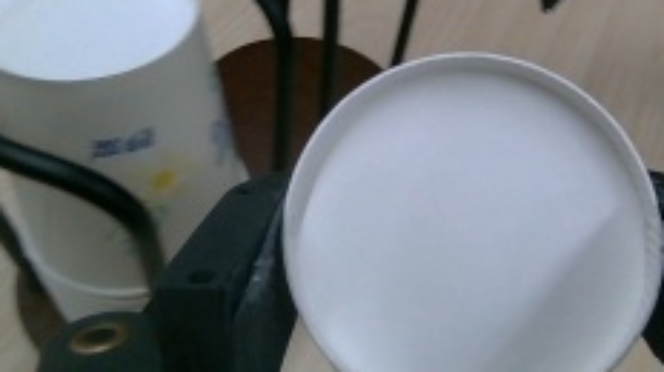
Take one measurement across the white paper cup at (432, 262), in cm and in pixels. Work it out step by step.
Real size ~ 5.0 cm
Edges: (312, 334), (629, 145)
Size in the image = sqrt((629 - 312)**2 + (334 - 145)**2) = 369 px
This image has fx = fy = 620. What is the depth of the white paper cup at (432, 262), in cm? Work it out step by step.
Distance from the camera = focal length * real size / size in the image = 620 * 5.0 / 369 = 8.4 cm
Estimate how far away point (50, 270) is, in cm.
18.6
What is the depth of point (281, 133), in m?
0.21
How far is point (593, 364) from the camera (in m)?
0.08
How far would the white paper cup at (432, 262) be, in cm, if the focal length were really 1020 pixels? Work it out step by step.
Distance from the camera = focal length * real size / size in the image = 1020 * 5.0 / 369 = 13.8 cm
